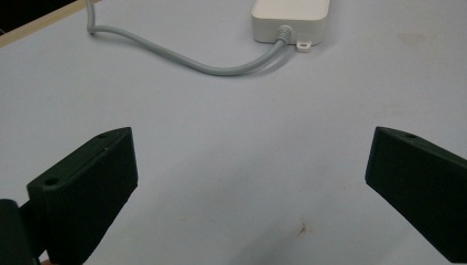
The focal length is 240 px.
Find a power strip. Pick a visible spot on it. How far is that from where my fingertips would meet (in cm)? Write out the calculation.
Where the fingertips would meet: at (254, 136), depth ≈ 11.2 cm
Power strip: at (299, 13), depth ≈ 21.9 cm
Forward = object depth - fingertip depth = 21.9 - 11.2 = 10.7 cm
Right of the fingertips ≈ 5.0 cm
Down from the fingertips ≈ -11.1 cm
Straight-line distance = √(forward² + right² + down²) = √(10.7² + 5.0² + (-11.1)²) = 16.2 cm
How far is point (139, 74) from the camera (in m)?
0.25
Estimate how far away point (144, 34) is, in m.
0.29
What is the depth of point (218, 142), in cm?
18.9
